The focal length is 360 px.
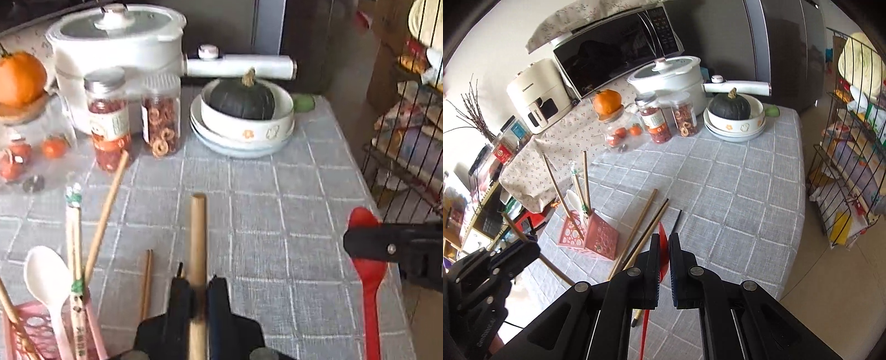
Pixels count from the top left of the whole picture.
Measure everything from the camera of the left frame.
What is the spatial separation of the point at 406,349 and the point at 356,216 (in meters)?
0.242

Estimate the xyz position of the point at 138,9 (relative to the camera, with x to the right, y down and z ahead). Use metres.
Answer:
(-0.147, -0.315, 0.600)

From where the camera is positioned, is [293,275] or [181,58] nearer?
[293,275]

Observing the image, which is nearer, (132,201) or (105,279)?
(105,279)

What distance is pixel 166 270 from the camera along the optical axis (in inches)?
15.60

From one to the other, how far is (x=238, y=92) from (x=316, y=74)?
747mm

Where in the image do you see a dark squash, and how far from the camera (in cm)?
[242,100], 51.4 cm

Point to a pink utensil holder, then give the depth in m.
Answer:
[50, 351], 0.247 m

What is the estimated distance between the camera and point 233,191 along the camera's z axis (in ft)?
1.658

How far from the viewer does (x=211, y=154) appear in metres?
0.569

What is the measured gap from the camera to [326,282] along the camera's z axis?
0.400m

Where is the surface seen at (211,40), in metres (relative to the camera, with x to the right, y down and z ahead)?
(-0.021, -0.355, 0.868)

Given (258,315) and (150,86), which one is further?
(150,86)

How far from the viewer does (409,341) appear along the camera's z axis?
0.337m

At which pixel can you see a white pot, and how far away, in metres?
(120, 47), 0.474 metres

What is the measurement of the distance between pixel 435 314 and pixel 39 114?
2.750ft

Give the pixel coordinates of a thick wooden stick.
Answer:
(198, 240)

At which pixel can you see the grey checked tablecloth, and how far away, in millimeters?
(272, 193), 509 millimeters

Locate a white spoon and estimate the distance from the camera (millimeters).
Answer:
[47,275], 236 millimeters

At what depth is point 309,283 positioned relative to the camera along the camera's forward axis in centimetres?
39.8

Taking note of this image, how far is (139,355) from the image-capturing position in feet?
0.245

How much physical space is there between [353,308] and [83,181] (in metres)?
0.400

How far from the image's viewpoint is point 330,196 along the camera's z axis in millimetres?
513
